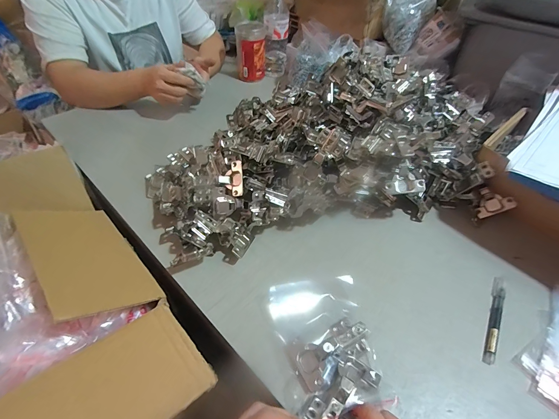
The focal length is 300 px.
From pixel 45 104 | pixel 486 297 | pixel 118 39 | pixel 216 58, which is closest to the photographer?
pixel 486 297

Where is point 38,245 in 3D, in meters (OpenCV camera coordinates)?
(-0.380, 0.056, 0.467)

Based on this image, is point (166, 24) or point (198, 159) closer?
point (198, 159)

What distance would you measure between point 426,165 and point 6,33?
2204mm

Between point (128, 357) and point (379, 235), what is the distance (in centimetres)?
39.4

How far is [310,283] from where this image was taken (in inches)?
16.29

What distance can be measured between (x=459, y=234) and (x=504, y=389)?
0.762ft

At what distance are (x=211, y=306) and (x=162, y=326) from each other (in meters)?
0.065

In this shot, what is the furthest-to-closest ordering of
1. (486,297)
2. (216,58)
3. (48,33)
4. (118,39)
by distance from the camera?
1. (216,58)
2. (118,39)
3. (48,33)
4. (486,297)

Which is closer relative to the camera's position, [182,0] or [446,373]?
[446,373]

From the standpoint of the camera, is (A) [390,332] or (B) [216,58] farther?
(B) [216,58]

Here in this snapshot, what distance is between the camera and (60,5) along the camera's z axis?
26.86 inches

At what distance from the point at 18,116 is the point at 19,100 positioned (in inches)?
50.83

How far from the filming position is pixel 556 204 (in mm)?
497

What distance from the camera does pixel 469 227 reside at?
510 millimetres

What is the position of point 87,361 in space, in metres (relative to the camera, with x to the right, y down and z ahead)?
(-0.207, 0.164, 0.319)

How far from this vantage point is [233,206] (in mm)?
471

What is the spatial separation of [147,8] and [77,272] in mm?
704

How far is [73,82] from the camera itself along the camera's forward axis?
70.2cm

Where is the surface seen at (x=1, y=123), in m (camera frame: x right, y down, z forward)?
(-0.758, -0.236, 0.809)

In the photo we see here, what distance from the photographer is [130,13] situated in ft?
2.547

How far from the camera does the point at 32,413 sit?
0.283 metres

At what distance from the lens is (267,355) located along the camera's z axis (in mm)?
358
